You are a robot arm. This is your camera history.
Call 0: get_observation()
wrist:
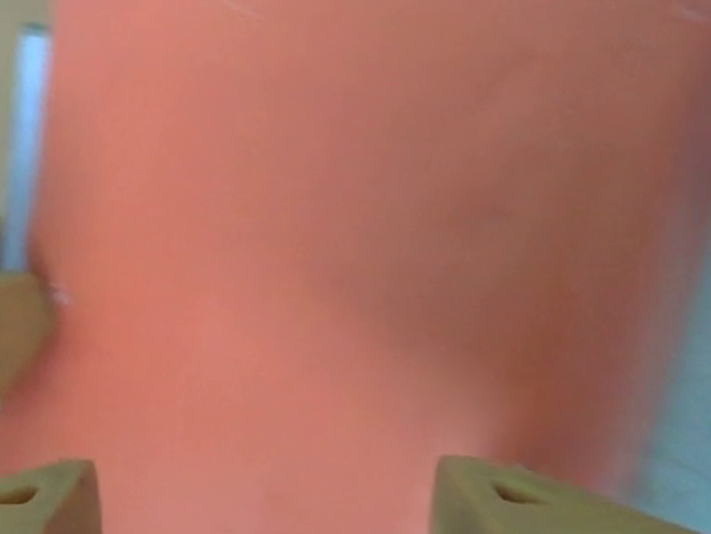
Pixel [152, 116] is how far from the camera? 15.2 cm
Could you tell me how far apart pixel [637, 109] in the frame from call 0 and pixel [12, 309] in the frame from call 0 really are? 14.0 cm
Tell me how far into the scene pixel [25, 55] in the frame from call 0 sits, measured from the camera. 17.2 cm
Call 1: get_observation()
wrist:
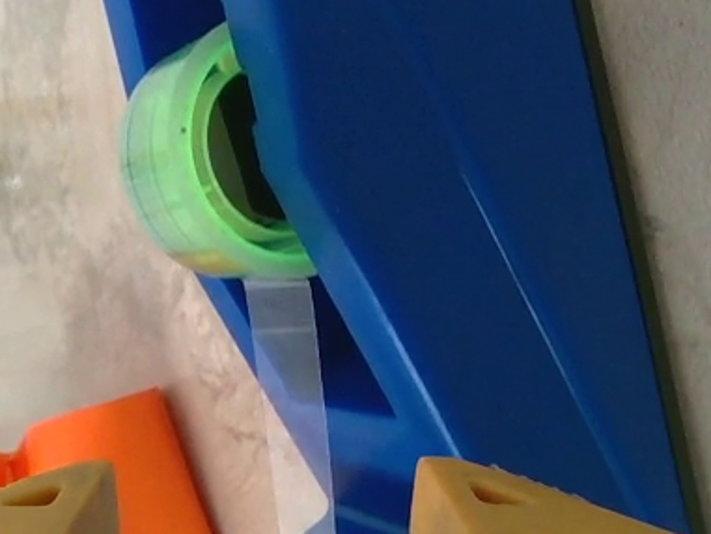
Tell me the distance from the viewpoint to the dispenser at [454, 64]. 11.1 cm
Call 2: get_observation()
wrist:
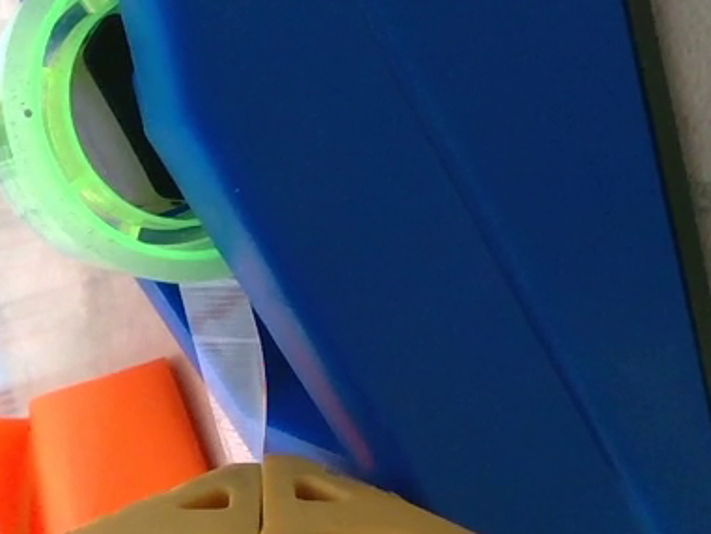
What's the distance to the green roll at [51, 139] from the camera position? 7.4 cm
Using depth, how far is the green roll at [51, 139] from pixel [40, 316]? 51.5 cm
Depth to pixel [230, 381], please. 11.0 cm
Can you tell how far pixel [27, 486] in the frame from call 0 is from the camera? 8.1 cm
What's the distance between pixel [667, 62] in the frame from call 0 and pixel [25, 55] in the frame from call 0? 14.3 cm
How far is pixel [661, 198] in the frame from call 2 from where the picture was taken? 9.7 cm
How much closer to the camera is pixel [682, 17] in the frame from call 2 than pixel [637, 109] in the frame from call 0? 4.5 cm
